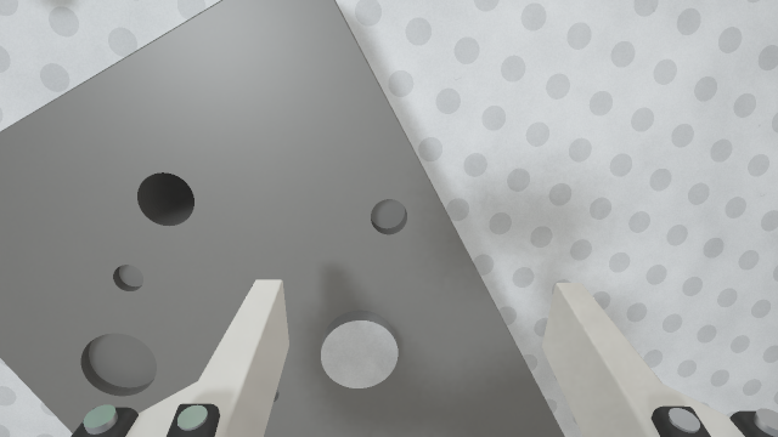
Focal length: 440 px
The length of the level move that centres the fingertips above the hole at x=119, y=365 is 111 mm.
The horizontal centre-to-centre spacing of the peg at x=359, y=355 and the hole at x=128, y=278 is 85 mm.
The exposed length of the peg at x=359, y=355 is 8 mm.
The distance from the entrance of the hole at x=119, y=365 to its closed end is 5 mm.
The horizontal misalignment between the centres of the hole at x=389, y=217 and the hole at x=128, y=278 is 93 mm.
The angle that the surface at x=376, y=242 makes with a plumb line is 90 degrees.
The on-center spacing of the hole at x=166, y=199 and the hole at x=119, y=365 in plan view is 67 mm.
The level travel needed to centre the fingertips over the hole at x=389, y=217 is 17 mm.
